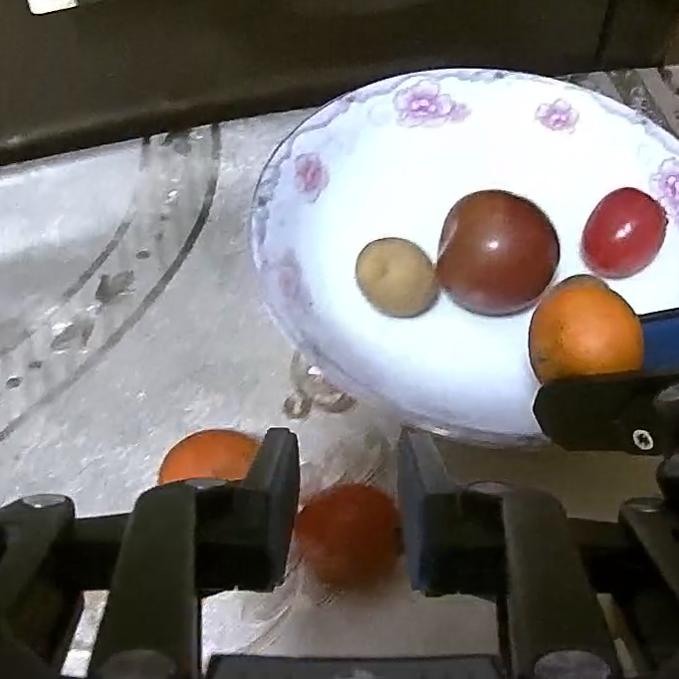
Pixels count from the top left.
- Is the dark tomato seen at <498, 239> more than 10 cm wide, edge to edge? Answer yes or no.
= no
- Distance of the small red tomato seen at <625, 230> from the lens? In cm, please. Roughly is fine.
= 26
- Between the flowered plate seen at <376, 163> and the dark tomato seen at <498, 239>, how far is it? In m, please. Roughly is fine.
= 0.08
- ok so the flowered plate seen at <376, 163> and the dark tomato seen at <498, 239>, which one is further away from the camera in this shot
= flowered plate
